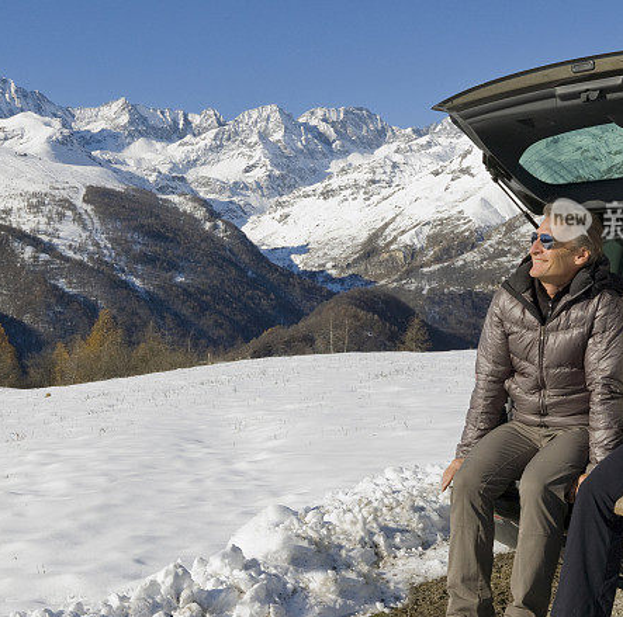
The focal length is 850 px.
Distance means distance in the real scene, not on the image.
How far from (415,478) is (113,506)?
2.59m

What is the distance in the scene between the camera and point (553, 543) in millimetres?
3926

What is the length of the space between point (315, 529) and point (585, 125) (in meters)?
3.04

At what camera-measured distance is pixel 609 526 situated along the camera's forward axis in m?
3.73

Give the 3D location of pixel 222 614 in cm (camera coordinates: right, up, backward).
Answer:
(-46, -156, -453)

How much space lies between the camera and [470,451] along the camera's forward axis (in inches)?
172

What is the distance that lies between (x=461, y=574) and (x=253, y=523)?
1954 mm

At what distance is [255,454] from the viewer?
992 centimetres

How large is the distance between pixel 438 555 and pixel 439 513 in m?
0.57

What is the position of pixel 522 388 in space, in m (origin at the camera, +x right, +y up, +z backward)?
(1.06, -0.39, -4.35)

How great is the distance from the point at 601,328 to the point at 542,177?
167cm

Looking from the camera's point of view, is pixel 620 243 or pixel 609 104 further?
pixel 620 243

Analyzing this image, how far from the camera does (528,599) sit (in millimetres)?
3924

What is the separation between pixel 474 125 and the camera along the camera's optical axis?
492cm

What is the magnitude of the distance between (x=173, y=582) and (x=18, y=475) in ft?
16.2

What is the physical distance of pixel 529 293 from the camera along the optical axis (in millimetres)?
4293

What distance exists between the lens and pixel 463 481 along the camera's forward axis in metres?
4.22

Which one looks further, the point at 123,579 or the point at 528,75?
the point at 123,579

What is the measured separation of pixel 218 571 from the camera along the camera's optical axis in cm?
494

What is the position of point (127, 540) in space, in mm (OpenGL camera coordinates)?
(-1365, -1698, -6474)
